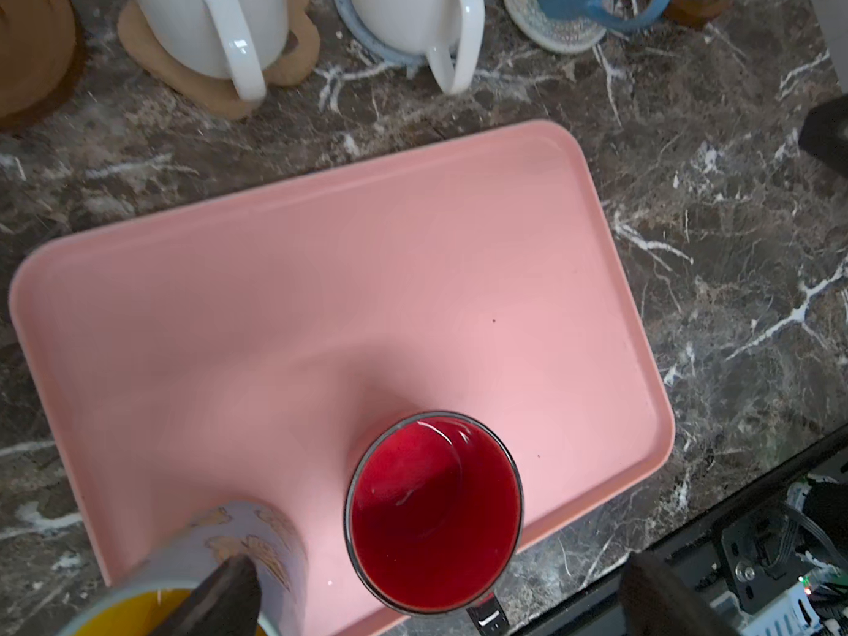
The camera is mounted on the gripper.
Expressed in the hand's own frame, the displacement to the brown paw-shaped coaster at (x=214, y=92) is 14.1 centimeters to the left, 10.6 centimeters up and 24.6 centimeters forward.
The side offset from the fingertips to the red-lined cup works out to 0.1 centimeters to the left.
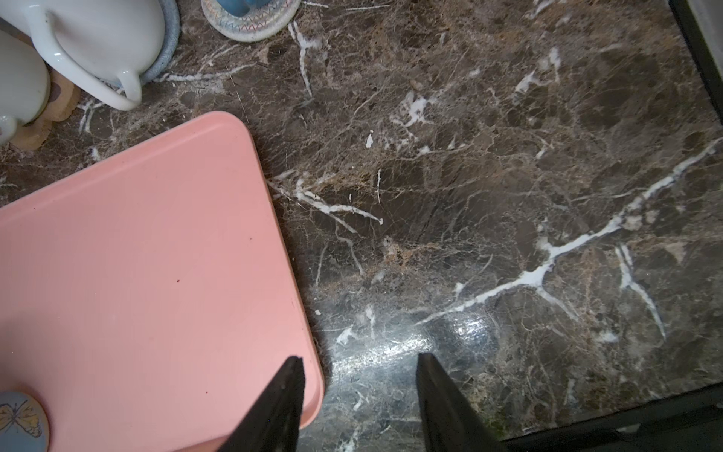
Expressed in the hand's own frame, the displacement to the plain white cup at (x=96, y=40) is 20.9 centimeters to the left, 11.9 centimeters up and 18.2 centimeters forward.
The side offset from the fingertips to the pink tray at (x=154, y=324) works out to 19.4 centimeters to the left.
